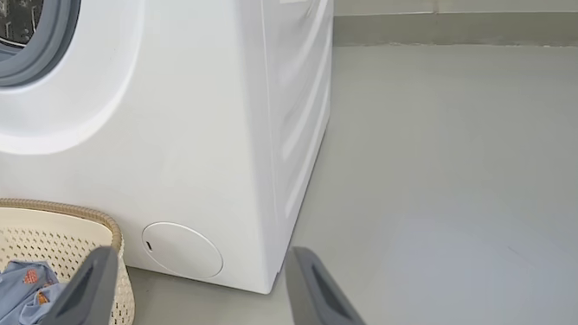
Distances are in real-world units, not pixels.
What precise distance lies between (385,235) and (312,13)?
0.293 metres

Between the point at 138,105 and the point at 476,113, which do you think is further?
the point at 476,113

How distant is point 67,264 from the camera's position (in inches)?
20.82

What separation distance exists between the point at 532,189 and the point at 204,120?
1.619ft

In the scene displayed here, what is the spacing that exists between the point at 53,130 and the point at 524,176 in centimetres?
62.5

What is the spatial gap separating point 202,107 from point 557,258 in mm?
455

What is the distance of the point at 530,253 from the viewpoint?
56.5 cm

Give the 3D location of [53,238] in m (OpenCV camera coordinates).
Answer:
(-0.300, 0.098, 0.503)

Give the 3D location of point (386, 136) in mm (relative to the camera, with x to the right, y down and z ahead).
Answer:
(157, -41, 768)

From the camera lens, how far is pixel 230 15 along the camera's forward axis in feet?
0.969

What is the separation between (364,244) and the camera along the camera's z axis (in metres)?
0.582

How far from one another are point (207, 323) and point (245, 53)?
1.071 ft

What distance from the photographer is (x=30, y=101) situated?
406 millimetres

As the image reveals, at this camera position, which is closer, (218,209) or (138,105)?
(138,105)

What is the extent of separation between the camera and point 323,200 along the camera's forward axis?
2.139ft

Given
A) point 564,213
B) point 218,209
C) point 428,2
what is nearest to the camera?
point 218,209

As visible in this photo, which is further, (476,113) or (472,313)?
(476,113)

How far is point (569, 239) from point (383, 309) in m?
0.244

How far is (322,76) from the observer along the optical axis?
2.120 feet

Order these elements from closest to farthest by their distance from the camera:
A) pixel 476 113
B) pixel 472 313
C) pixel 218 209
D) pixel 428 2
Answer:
1. pixel 218 209
2. pixel 472 313
3. pixel 476 113
4. pixel 428 2

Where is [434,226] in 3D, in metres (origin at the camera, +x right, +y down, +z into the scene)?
(0.184, 0.085, 0.605)

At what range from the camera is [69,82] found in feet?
1.249

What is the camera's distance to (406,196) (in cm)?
65.1
